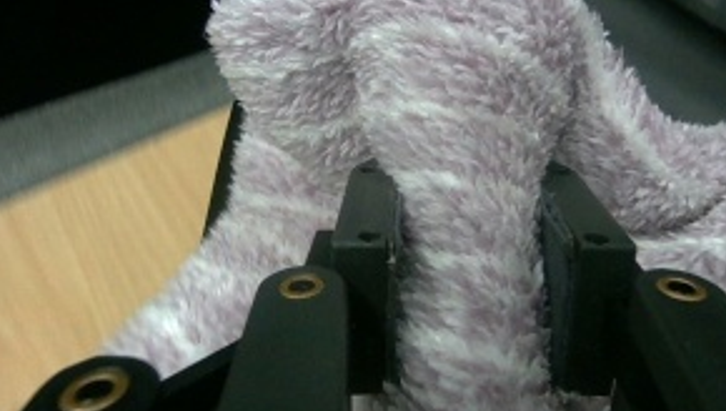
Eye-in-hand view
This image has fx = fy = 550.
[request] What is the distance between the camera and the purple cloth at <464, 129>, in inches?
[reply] 3.6 in, roughly.
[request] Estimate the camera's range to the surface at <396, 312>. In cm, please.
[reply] Close to 8.7 cm.
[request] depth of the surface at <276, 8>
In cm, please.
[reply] That's 10.0 cm.
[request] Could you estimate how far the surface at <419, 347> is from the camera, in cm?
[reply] 8.5 cm from the camera.
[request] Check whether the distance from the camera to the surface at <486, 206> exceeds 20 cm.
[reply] no
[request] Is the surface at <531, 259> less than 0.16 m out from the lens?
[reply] yes
